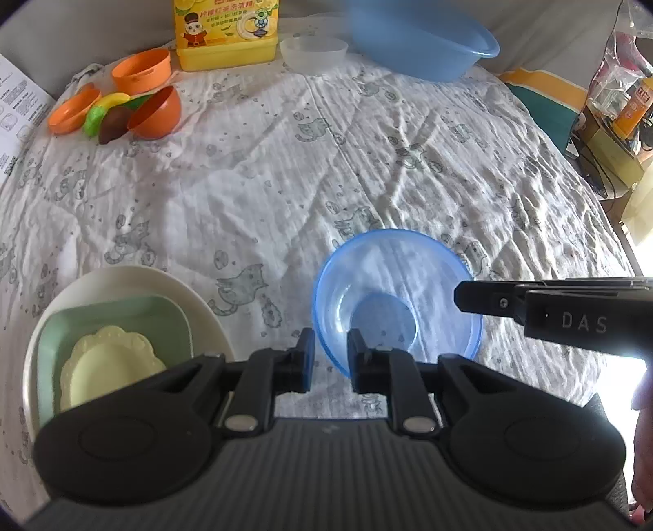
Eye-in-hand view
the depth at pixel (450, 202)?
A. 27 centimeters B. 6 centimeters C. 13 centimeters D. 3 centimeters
A. 27 centimeters
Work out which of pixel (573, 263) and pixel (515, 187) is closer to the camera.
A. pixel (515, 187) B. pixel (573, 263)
B. pixel (573, 263)
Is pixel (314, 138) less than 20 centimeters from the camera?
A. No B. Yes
A. No
